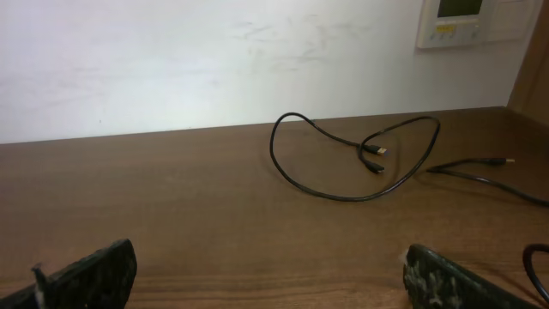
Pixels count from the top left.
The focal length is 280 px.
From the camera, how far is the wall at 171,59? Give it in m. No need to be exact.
0.55
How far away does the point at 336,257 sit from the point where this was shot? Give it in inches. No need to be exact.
12
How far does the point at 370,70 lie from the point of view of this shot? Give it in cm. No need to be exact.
58
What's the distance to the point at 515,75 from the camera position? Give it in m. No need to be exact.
0.60
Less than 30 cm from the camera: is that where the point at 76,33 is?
no
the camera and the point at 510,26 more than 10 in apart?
yes
